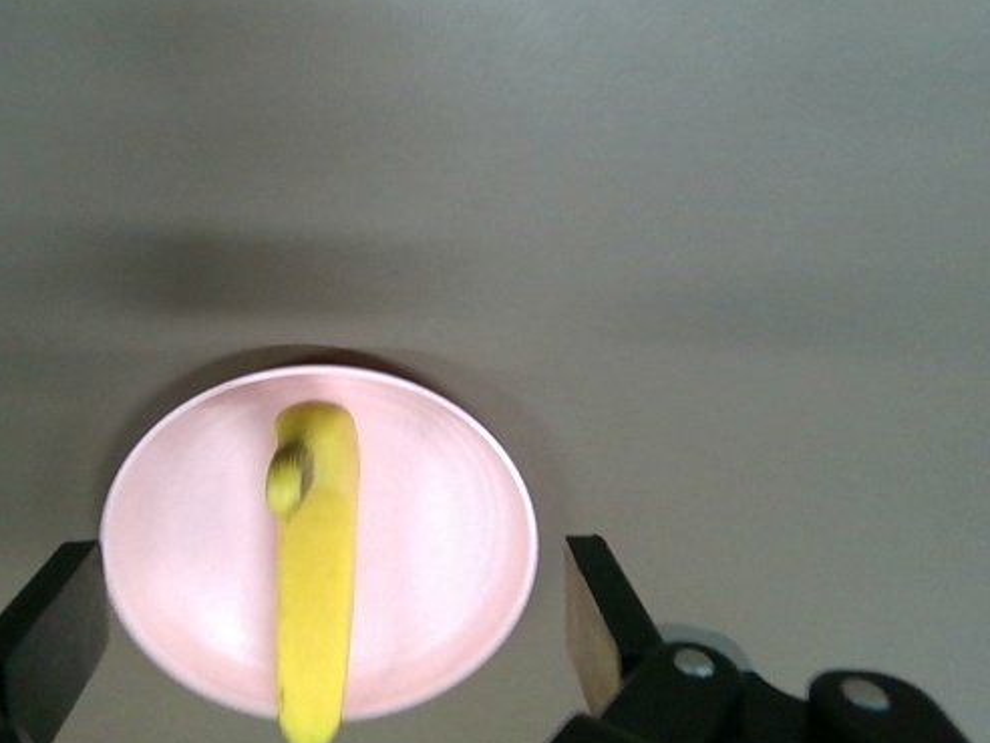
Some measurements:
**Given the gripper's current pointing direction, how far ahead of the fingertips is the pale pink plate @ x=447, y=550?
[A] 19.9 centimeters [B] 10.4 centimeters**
A

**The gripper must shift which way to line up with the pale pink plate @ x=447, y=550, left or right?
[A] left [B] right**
B

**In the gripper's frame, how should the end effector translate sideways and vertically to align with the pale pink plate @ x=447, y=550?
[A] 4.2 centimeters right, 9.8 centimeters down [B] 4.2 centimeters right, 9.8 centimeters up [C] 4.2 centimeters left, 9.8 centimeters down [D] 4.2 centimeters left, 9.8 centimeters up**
A

